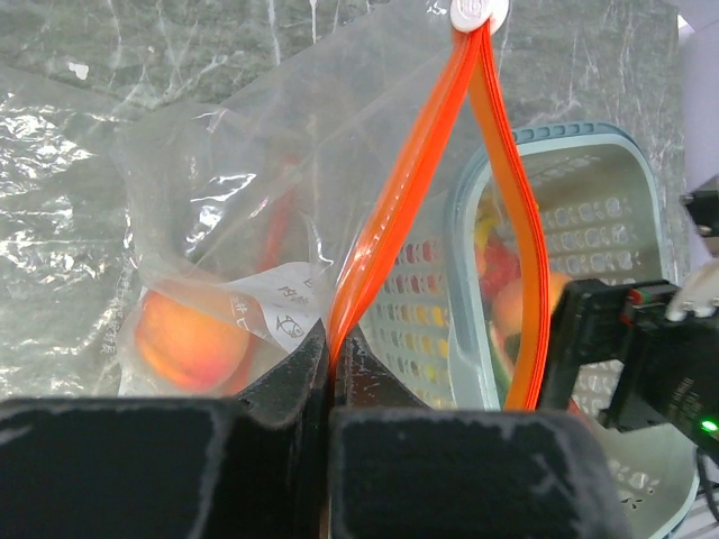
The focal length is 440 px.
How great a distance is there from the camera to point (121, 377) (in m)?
0.314

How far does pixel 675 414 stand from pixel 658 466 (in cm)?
16.2

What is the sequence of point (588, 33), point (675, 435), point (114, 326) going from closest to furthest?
point (114, 326) → point (675, 435) → point (588, 33)

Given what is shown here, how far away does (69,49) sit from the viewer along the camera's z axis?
0.310 metres

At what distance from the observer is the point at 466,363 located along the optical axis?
0.254m

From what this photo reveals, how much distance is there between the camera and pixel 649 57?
63.4 cm

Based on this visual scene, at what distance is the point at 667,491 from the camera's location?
1.082ft

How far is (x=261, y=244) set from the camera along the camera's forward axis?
355mm

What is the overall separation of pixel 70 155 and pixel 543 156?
32.4 cm

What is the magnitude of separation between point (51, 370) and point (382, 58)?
0.381m

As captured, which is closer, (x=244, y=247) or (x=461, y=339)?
(x=461, y=339)

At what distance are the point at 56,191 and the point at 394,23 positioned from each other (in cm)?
33.9

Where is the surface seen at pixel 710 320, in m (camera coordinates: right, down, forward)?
(0.185, 0.025, 0.228)

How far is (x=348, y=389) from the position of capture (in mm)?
83

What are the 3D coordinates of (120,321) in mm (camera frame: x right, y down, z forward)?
(-172, 36, 316)

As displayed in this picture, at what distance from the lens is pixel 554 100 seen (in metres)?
0.536

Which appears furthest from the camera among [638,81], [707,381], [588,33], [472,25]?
[638,81]

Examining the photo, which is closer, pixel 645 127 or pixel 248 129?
pixel 248 129

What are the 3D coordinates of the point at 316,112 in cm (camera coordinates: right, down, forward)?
(-3.8, -14.2, 39.0)

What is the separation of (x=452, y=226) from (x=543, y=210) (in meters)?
0.191

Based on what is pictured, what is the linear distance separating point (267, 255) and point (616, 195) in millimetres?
279

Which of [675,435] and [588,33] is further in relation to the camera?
[588,33]

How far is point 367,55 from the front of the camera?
419mm
